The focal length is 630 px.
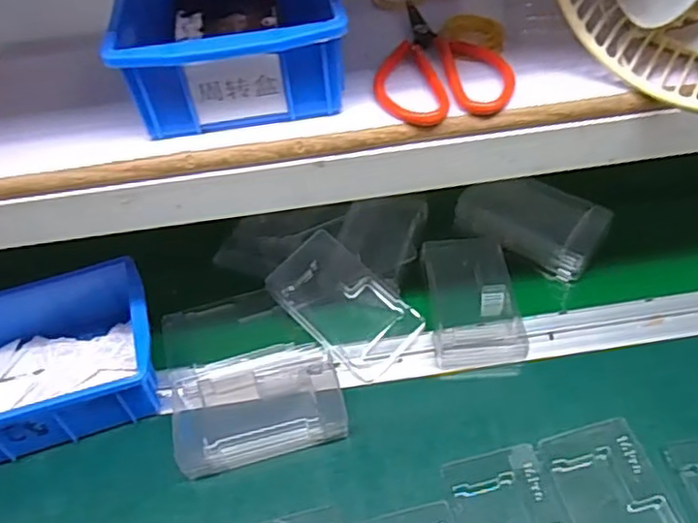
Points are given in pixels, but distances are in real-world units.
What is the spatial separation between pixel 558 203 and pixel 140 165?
399 millimetres

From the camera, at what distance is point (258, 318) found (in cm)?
56.9

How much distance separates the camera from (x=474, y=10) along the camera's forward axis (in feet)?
1.565

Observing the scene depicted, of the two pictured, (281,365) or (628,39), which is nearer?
(628,39)

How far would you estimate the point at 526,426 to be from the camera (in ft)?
1.618

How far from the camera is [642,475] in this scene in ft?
1.506

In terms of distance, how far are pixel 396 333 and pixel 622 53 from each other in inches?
10.70

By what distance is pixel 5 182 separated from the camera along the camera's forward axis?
15.05 inches

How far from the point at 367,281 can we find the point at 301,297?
0.200 feet

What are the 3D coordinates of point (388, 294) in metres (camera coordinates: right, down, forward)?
(0.034, 0.029, 0.549)

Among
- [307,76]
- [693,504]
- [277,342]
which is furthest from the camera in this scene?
[277,342]

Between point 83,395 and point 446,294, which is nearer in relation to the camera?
point 83,395

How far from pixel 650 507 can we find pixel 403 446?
179 mm

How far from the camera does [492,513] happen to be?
0.451 m

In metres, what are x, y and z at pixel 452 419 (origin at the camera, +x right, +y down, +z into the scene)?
(0.082, 0.126, 0.506)

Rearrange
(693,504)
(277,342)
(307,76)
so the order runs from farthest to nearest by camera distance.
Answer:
(277,342) > (693,504) > (307,76)

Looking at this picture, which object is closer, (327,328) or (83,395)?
(83,395)

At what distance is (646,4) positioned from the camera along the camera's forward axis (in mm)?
366

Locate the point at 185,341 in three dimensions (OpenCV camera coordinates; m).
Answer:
(-0.143, 0.070, 0.557)

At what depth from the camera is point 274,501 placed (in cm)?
46.7

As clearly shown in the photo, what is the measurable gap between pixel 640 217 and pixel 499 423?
61.2cm

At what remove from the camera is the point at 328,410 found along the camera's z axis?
19.37 inches

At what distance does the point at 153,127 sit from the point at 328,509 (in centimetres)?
28.9
